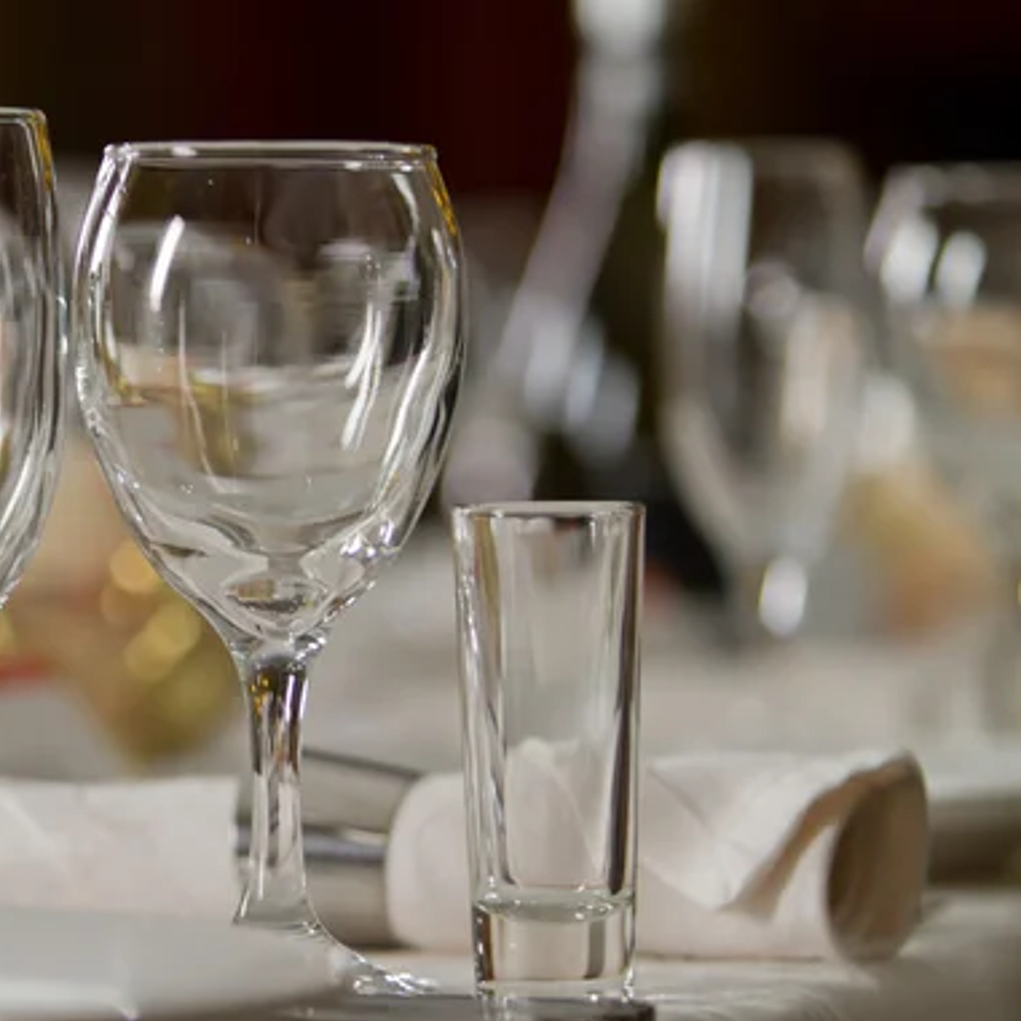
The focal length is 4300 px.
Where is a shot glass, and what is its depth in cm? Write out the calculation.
Location: (550, 740)
Endpoints: (550, 505), (550, 992)
Span in pixels = 992 - 505 = 487 px
Physical span ≈ 9.9 cm
Distance = focal length · physical span / span in pixels = 4300 · 9.9 / 487 = 87.4 cm
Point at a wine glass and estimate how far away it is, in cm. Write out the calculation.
Location: (274, 408)
Endpoints: (258, 143), (290, 931)
Span in pixels = √((290 - 258)² + (931 - 143)²) = 789 px
Physical span ≈ 16.2 cm
Distance = focal length · physical span / span in pixels = 4300 · 16.2 / 789 = 88.3 cm
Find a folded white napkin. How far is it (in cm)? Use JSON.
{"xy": [175, 848], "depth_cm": 98.8}
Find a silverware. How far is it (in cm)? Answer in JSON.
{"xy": [451, 1019], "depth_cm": 83.4}
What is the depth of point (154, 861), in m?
0.987
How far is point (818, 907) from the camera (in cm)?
93.4
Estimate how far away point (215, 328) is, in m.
0.878
